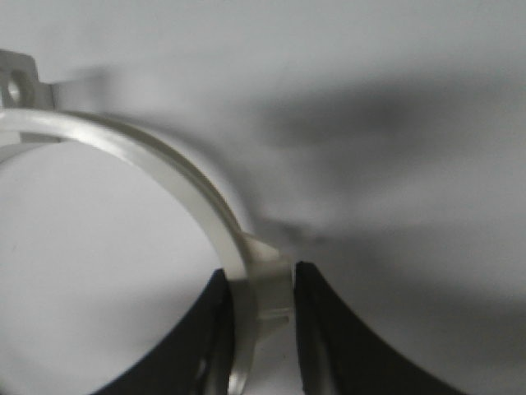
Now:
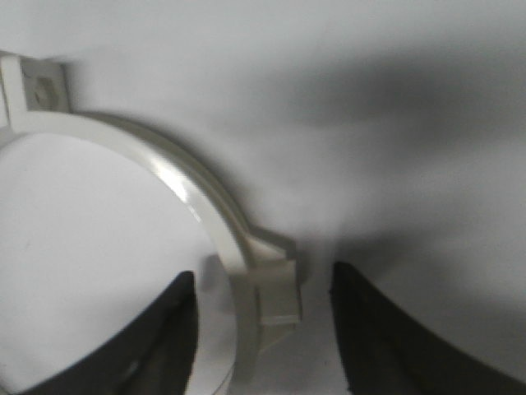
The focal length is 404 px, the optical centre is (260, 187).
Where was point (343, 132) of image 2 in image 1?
[313, 151]
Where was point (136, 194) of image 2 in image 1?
[131, 200]
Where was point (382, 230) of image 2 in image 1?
[344, 237]
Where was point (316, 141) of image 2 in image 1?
[290, 158]
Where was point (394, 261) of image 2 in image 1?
[354, 263]
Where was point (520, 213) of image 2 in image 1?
[458, 225]
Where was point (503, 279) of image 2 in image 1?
[444, 280]
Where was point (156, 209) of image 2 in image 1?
[148, 214]
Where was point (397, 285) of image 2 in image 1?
[356, 284]
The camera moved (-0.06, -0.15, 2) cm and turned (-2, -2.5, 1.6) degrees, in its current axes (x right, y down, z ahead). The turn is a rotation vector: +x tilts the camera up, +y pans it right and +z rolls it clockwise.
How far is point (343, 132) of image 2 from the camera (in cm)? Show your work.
Same point in image 1: (313, 151)
Lens distortion: small
Corrected for the turn = (313, 151) rotated by (2, 2.5, -1.6) degrees = (330, 135)
Shift in x = 330 − 343 = -13 px
Pixels from centre = 330 − 260 = 70 px
Depth = (focal length × move right − pixels from centre × move ahead) / shift = (404 × (-0.06) − 70 × 2) / (-13) = (-24.24 − 140) / (-13) = -164.24 / (-13) = 12.6 cm
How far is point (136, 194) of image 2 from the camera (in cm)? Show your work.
Same point in image 1: (131, 200)
Lens distortion: small
Corrected for the turn = (131, 200) rotated by (2, 2.5, -1.6) degrees = (150, 189)
Shift in x = 150 − 136 = 14 px
Pixels from centre = 150 − 260 = -110 px
Depth = (focal length × move right − pixels from centre × move ahead) / shift = (404 × (-0.06) − (-110) × 2) / 14 = (-24.24 − (-220)) / 14 = 195.76 / 14 = 14.0 cm
